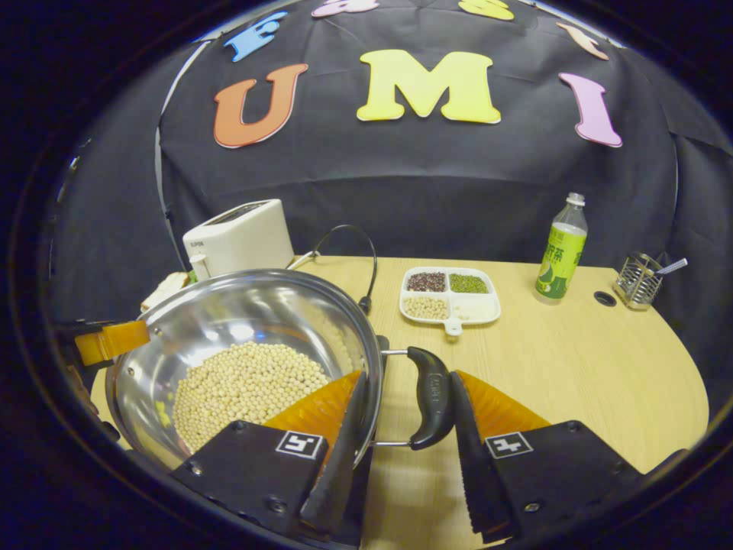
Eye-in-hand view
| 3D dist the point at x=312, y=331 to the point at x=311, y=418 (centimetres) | 14.1 |
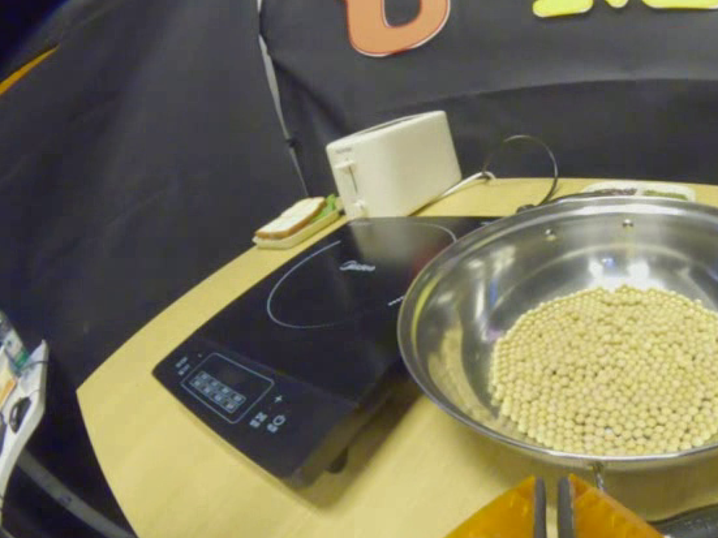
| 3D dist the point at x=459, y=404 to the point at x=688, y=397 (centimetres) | 13.5 |
